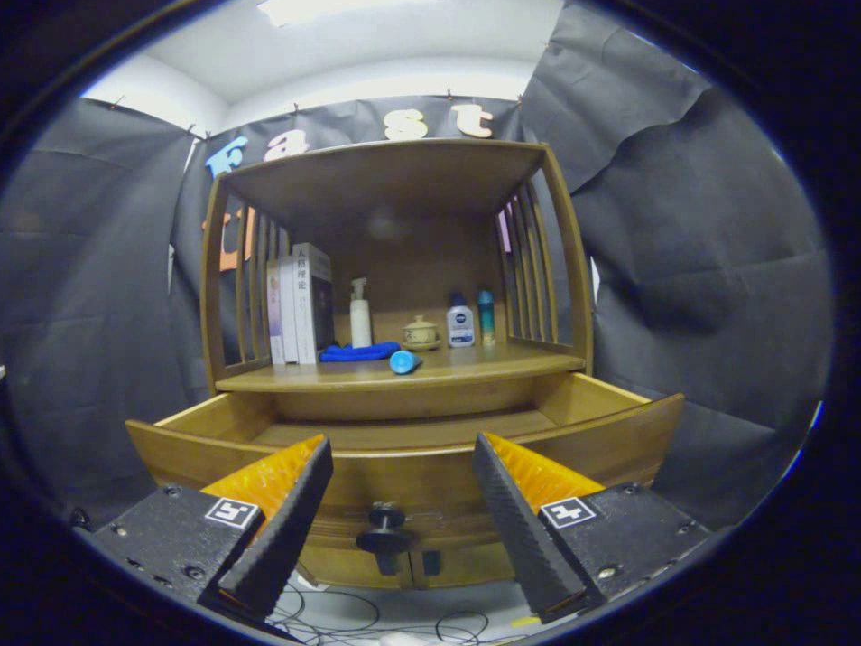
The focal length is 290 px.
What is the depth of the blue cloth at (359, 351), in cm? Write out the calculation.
Physical size ≈ 16.0 cm
Edges: (319, 355), (398, 349)
Apparent size = sqrt((398 - 319)^2 + (355 - 349)^2) = 79 px
Depth = focal length * physical size / apparent size = 290 * 16.0 / 79 = 58.7 cm
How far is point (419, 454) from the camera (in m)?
0.155
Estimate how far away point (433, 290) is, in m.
0.702
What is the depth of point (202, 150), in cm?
97.4
